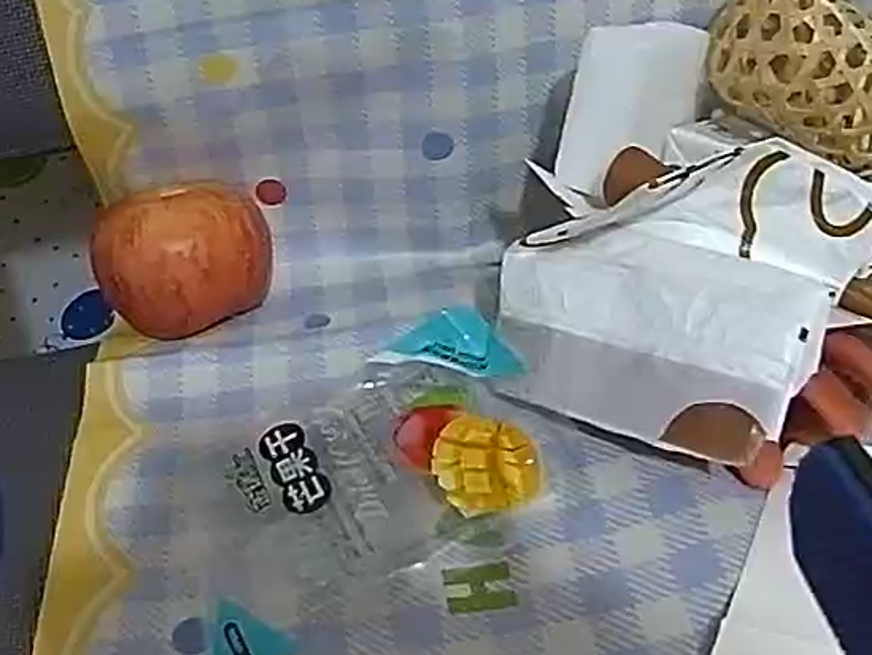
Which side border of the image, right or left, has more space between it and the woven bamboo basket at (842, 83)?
left

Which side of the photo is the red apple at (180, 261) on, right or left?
left

